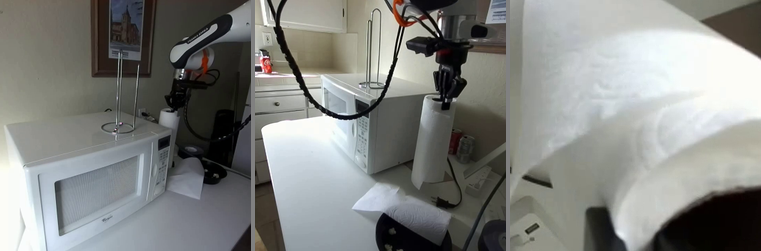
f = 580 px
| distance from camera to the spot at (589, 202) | 161 mm |
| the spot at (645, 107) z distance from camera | 144 mm |
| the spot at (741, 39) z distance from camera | 475 mm |
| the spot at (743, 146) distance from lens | 142 mm |
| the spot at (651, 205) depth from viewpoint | 143 mm |
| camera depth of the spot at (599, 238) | 147 mm |
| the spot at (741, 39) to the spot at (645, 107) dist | 345 mm |
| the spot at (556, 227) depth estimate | 452 mm |
